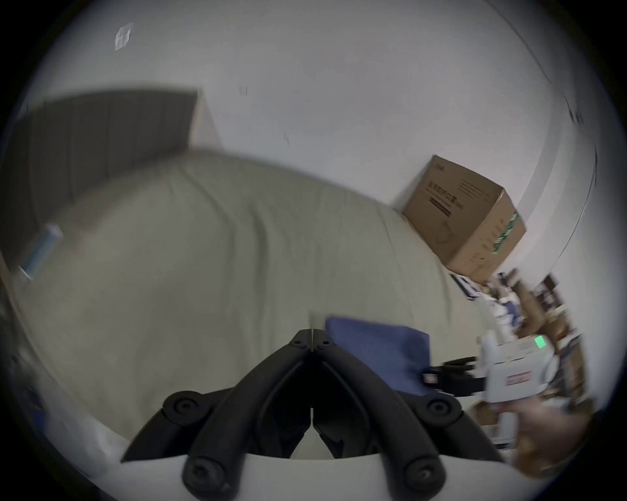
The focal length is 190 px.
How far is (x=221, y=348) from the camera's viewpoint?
7.75 inches

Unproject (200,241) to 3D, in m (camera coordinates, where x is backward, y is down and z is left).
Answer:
(-0.316, -0.019, 0.219)

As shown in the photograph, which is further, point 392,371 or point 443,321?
point 443,321

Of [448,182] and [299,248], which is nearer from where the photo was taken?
[299,248]

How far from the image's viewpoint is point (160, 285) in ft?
0.705

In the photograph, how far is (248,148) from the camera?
941 millimetres

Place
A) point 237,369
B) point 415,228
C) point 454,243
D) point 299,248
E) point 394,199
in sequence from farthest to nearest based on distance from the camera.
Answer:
1. point 394,199
2. point 415,228
3. point 454,243
4. point 299,248
5. point 237,369

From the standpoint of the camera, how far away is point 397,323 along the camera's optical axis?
0.349 metres

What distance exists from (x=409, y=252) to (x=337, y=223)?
0.329 meters

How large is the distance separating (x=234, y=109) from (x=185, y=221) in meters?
0.877

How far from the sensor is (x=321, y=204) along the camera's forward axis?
0.688 meters

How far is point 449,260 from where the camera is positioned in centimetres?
76.3

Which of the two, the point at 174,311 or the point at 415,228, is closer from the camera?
the point at 174,311

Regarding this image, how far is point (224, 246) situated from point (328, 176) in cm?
91.4

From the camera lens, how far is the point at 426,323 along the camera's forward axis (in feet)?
1.270

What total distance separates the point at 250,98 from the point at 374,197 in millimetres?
995

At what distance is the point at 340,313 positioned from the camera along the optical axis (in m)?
0.317

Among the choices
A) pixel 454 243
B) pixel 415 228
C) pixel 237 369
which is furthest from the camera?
pixel 415 228

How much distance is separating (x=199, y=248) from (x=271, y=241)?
15.5cm

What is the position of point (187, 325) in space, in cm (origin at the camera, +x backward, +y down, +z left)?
(-19.7, 9.8, 16.7)

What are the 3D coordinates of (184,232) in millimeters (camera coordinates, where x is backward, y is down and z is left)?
(-315, -39, 262)

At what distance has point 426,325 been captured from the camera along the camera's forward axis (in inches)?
15.03

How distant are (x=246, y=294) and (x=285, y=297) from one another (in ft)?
0.209
